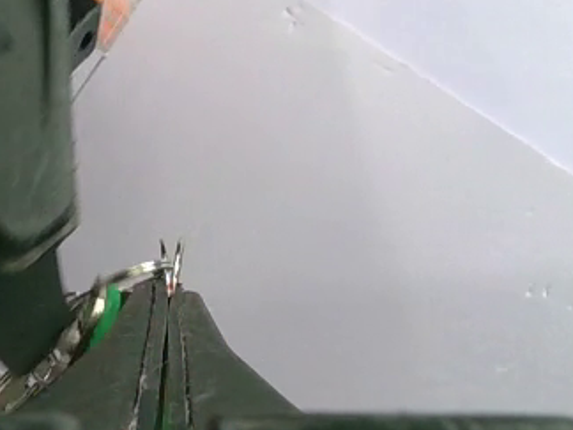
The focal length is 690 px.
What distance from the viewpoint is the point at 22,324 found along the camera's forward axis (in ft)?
0.457

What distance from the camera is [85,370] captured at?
9.1 cm

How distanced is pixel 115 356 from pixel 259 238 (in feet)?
2.296

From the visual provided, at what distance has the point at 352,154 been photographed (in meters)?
0.786

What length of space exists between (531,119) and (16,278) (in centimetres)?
69.9

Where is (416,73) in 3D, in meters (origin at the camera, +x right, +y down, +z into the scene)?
(0.138, -0.153, 0.781)

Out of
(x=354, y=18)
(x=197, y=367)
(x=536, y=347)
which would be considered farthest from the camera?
(x=354, y=18)

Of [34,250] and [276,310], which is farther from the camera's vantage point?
[276,310]

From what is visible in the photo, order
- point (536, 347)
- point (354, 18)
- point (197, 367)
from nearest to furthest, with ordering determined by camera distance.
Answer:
1. point (197, 367)
2. point (536, 347)
3. point (354, 18)

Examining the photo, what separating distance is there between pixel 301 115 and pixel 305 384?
0.301 m

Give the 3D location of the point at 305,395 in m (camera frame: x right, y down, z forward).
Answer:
(0.019, 0.200, 0.779)

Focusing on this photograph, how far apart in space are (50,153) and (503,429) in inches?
3.41

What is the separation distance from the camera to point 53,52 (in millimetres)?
114

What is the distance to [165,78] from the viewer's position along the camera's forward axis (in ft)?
2.700

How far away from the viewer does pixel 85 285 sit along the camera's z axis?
32.76 inches

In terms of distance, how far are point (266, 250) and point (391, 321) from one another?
15.6cm

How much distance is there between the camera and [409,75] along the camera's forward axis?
782 millimetres

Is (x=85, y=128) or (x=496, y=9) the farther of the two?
(x=85, y=128)

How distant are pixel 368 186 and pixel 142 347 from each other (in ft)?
2.262

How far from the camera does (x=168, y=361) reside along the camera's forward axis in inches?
3.89

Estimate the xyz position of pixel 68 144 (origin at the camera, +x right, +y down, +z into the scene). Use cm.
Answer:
(-3.6, -1.2, 10.9)

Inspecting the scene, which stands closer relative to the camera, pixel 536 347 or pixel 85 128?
pixel 536 347

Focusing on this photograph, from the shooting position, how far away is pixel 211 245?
80.6cm
